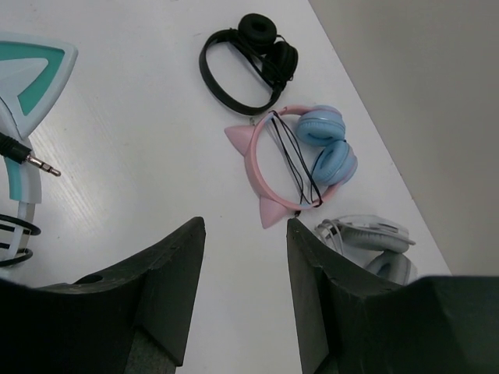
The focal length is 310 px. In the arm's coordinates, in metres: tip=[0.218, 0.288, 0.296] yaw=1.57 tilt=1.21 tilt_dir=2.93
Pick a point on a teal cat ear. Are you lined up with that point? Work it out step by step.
Teal cat ear: at (37, 65)
Spot straight below the gripper: (141, 254)
Offset right in the image: about -0.099 m
Offset up in the image: about 0.068 m
Image right, in the arm's axes = (cos(yaw), sin(yaw)) = (cos(1.57), sin(1.57)) = (0.001, 1.000)
Image up, in the arm's axes = (-sin(yaw), cos(yaw)) = (-1.000, 0.001)
Move = offset right * image right + offset up * image up = -0.099 * (0.001, 1.000) + 0.068 * (-1.000, 0.001) = (-0.068, -0.099) m
New position = tip + move = (0.218, 0.288) + (-0.068, -0.099) = (0.150, 0.189) m
Distance to move = sqrt((-0.068)^2 + (-0.099)^2) = 0.120 m
Lined up (within 0.02 m)? 0.120 >= 0.02, so no
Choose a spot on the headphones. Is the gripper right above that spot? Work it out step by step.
Headphones: at (255, 35)
Spot straight below the gripper: (141, 254)
Offset right in the image: about 0.131 m
Offset up in the image: about 0.355 m
Image right, in the arm's axes = (cos(yaw), sin(yaw)) = (cos(1.57), sin(1.57)) = (0.001, 1.000)
Image up, in the arm's axes = (-sin(yaw), cos(yaw)) = (-1.000, 0.001)
Move = offset right * image right + offset up * image up = 0.131 * (0.001, 1.000) + 0.355 * (-1.000, 0.001) = (-0.355, 0.131) m
New position = tip + move = (0.218, 0.288) + (-0.355, 0.131) = (-0.137, 0.419) m
Distance to move = sqrt((-0.355)^2 + 0.131^2) = 0.378 m
Lined up (within 0.02 m)? 0.378 >= 0.02, so no
